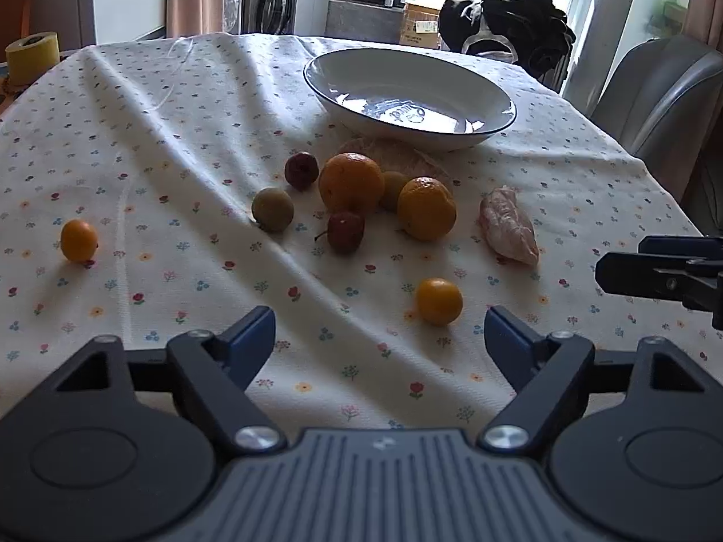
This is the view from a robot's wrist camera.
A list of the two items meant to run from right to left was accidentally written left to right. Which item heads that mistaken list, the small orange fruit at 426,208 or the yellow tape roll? the yellow tape roll
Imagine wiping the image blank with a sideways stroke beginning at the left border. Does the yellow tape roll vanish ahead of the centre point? yes
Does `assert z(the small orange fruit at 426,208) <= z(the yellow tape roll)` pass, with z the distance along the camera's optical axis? yes
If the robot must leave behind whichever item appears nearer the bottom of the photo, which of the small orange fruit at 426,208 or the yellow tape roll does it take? the yellow tape roll
